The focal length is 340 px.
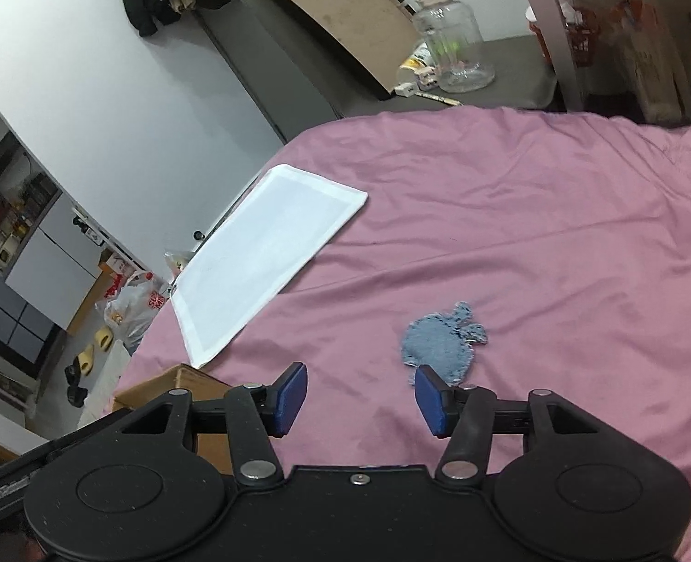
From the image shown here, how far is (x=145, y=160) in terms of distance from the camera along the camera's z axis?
1.212 meters

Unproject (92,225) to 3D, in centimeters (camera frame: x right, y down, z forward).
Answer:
(-118.8, -26.3, 127.1)

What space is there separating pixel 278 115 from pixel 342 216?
1371mm

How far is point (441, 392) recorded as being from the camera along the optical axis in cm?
9.6

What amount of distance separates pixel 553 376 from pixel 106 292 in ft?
6.785

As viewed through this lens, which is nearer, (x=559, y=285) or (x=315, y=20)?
(x=559, y=285)

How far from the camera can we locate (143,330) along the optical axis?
135.4 centimetres

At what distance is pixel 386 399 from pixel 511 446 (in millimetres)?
104

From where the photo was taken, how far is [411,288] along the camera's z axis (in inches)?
12.12

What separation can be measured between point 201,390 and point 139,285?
1.385 m

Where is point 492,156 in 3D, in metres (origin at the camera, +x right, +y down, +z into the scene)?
(0.172, -0.148, 0.358)

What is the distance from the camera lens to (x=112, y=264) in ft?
5.251

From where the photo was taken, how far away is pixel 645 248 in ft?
0.673

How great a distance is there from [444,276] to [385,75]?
1.946 ft

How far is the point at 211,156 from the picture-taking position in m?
1.433

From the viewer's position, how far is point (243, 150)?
155.1 centimetres

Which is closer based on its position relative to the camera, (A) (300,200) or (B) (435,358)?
(B) (435,358)

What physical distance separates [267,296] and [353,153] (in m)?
0.261

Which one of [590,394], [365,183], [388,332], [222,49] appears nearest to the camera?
[590,394]

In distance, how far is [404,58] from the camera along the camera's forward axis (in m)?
0.707

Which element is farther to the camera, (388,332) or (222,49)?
(222,49)

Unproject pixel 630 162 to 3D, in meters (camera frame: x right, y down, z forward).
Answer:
(0.297, -0.127, 0.250)

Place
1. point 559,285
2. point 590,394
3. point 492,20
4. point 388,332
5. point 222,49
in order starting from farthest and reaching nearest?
point 222,49 → point 492,20 → point 388,332 → point 559,285 → point 590,394
